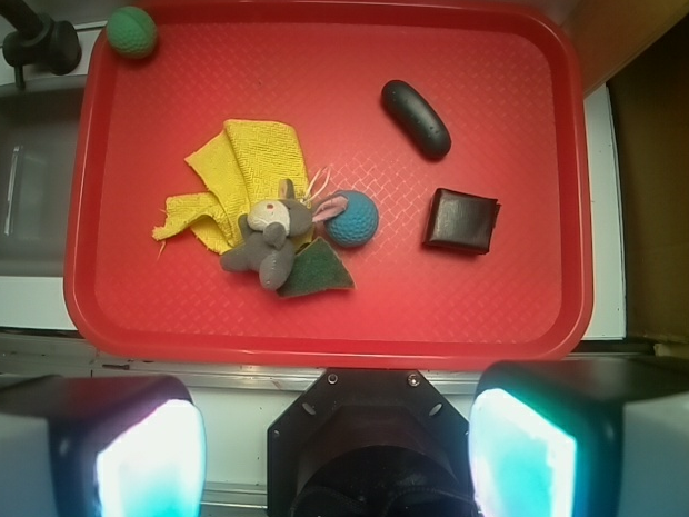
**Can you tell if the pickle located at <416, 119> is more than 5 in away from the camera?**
yes

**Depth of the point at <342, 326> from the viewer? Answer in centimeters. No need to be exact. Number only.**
28

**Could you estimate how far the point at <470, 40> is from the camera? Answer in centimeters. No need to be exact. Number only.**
31

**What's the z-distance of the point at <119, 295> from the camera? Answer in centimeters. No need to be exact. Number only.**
28

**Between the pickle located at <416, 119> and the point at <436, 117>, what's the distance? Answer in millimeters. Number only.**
16

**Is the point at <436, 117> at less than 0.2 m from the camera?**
no

